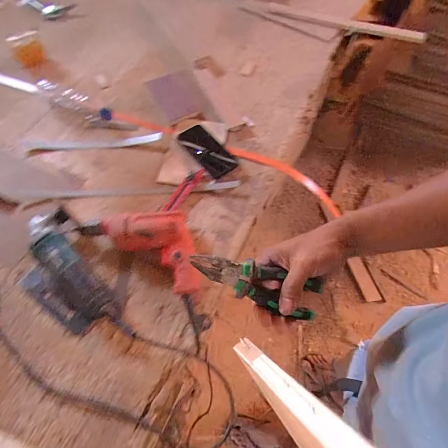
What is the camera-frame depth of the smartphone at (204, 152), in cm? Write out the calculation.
Edges: (185, 129), (229, 173)
Real span across the view: about 14.8 cm
Apparent span = sqrt((229 - 185)^2 + (173 - 129)^2) = 62 px
Focal length: about 310 px
Depth = focal length * real span / apparent span = 310 * 14.8 / 62 = 74.0 cm
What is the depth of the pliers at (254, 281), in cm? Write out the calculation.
Edges: (190, 256), (322, 291)
Real span across the view: about 16.2 cm
Apparent span = sqrt((322 - 190)^2 + (291 - 256)^2) = 137 px
Depth = focal length * real span / apparent span = 310 * 16.2 / 137 = 36.7 cm
